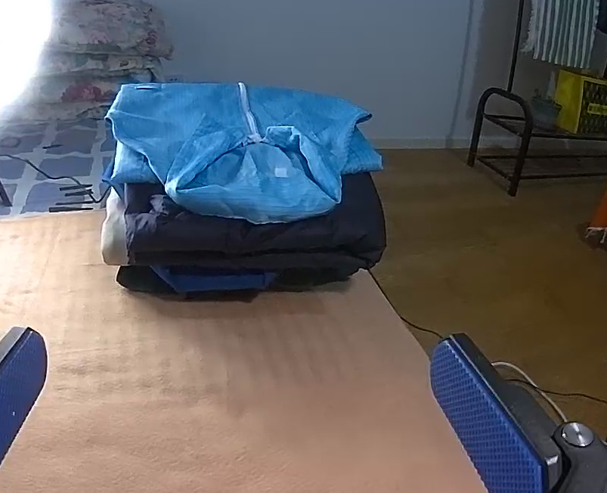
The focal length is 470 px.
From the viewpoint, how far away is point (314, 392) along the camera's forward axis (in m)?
0.464

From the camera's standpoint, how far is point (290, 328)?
0.545 meters

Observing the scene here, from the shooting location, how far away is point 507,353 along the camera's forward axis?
100.2 cm

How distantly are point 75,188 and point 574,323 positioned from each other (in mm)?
1251

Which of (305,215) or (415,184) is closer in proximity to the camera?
(305,215)

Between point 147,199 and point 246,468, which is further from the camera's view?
point 147,199

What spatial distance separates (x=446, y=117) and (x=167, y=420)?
2145 mm

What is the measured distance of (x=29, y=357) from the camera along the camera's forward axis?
0.096m

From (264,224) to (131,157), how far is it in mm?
170

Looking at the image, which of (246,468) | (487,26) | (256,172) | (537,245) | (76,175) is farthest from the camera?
(487,26)

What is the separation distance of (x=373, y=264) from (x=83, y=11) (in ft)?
3.375

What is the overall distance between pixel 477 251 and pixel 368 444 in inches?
43.23

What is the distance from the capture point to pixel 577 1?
1602mm

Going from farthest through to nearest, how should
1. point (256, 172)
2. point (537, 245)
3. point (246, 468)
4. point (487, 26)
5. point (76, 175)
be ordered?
point (487, 26)
point (537, 245)
point (76, 175)
point (256, 172)
point (246, 468)

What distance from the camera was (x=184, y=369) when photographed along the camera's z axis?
0.465 meters

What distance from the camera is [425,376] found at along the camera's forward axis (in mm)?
501

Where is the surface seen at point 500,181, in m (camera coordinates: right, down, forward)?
(0.883, -0.265, 1.936)

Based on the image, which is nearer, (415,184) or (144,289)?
(144,289)

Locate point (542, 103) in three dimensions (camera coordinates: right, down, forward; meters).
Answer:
(1.103, -0.601, 1.850)

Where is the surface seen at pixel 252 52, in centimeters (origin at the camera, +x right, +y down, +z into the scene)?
(-18.4, -75.1, 170.3)

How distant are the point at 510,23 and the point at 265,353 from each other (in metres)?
2.269

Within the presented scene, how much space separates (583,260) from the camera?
1.410 metres

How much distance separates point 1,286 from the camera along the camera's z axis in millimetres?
517
